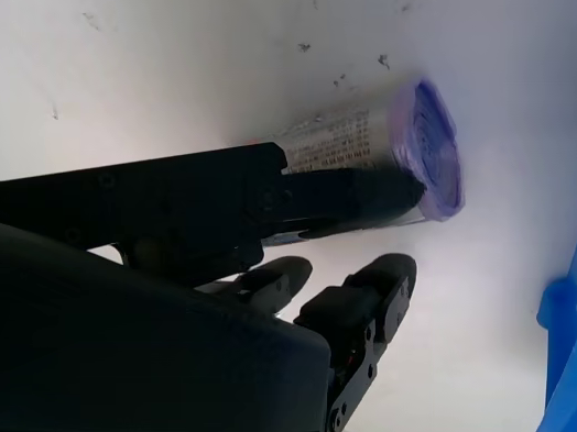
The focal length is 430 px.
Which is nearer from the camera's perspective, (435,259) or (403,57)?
(403,57)

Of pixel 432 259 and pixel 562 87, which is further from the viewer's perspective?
pixel 432 259

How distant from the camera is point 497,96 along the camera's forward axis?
0.498 feet

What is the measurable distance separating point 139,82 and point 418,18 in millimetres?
124

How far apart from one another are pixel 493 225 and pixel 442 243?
0.026 meters

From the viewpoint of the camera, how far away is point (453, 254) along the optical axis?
21.1 centimetres

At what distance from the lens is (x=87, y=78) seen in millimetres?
208

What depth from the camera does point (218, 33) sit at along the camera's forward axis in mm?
171

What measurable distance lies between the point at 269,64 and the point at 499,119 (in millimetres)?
90

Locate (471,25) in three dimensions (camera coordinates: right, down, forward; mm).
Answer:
(60, -62, 139)

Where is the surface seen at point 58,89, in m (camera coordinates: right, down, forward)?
(-0.114, -0.063, 0.218)

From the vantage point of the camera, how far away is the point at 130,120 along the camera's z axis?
21.6 centimetres

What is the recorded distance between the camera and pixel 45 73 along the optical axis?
21.4 centimetres

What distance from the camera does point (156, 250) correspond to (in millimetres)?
82

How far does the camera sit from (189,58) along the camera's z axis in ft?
0.598

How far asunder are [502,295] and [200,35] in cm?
19.0

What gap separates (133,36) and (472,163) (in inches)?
5.91

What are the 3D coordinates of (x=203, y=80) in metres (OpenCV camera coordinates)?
(-0.036, -0.058, 0.187)

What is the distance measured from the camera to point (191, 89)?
19.2cm

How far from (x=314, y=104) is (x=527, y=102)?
7.9 cm

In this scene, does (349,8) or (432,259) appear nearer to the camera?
(349,8)
